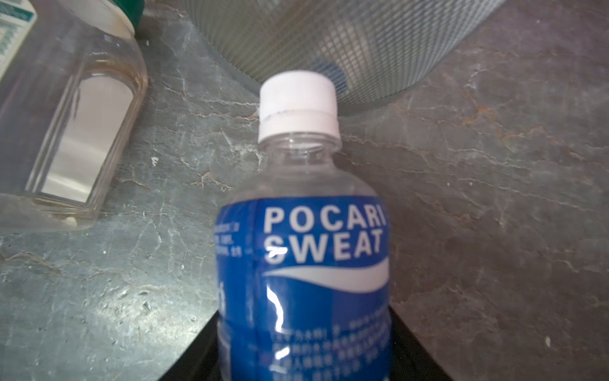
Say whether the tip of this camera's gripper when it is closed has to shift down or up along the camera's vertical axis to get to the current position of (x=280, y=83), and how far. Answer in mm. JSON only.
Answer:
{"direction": "up", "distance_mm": 85}

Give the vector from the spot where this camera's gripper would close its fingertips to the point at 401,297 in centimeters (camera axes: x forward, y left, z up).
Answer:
(5.0, -6.9, -2.0)

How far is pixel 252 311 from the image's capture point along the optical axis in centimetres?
5.5

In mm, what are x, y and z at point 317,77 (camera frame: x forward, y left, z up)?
(78, -6, 37)

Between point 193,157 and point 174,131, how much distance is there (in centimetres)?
2.1

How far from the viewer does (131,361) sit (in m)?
0.124

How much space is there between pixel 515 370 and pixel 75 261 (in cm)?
29.1

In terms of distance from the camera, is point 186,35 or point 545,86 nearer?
point 186,35

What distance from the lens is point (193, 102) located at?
0.485ft

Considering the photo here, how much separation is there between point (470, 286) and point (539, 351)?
6.3cm

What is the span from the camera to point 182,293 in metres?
0.131

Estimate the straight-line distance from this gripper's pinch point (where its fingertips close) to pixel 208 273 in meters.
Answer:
0.069

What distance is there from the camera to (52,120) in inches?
5.39

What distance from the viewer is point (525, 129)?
171 millimetres

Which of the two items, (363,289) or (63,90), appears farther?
(63,90)

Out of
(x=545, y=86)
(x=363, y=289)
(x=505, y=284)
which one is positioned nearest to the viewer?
(x=363, y=289)

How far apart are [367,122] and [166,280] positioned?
6.57 inches

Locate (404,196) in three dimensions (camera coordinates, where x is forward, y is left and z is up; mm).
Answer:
(154, -75, -7)

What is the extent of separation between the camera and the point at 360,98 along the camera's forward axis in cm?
13.9

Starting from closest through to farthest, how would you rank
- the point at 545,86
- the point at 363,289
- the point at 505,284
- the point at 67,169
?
the point at 363,289 → the point at 67,169 → the point at 505,284 → the point at 545,86

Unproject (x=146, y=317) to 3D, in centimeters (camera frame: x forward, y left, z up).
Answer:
(12.8, 9.2, -7.4)

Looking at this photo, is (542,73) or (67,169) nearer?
(67,169)

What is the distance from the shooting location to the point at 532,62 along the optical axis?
7.11 inches

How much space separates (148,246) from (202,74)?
0.113 metres

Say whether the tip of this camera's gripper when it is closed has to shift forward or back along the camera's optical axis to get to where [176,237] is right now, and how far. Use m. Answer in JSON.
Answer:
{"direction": "forward", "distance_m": 0.041}

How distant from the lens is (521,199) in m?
0.162

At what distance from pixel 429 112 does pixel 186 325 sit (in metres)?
0.216
